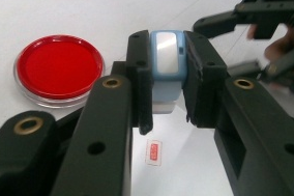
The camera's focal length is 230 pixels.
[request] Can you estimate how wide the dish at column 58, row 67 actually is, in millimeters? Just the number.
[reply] 74
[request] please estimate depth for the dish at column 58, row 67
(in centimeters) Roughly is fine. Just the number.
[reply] 21
